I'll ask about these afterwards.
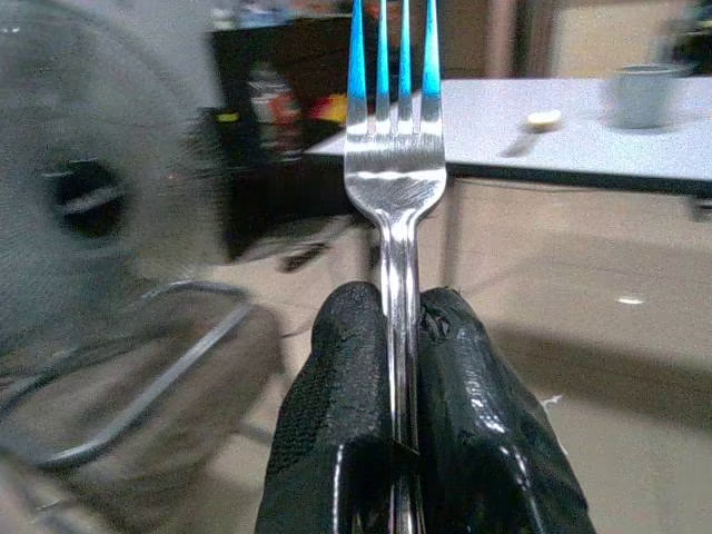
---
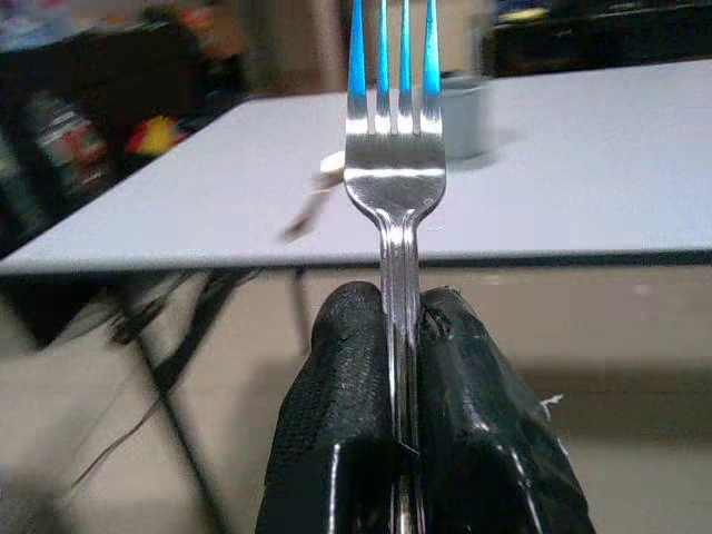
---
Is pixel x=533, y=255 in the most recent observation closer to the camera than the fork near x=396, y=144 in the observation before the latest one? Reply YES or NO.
NO
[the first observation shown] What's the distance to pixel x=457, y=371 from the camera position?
roughly 2.6 in
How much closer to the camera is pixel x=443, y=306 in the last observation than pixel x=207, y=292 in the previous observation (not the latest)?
31.0 in
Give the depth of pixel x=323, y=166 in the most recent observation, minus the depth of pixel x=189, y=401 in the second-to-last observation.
-4.1 in
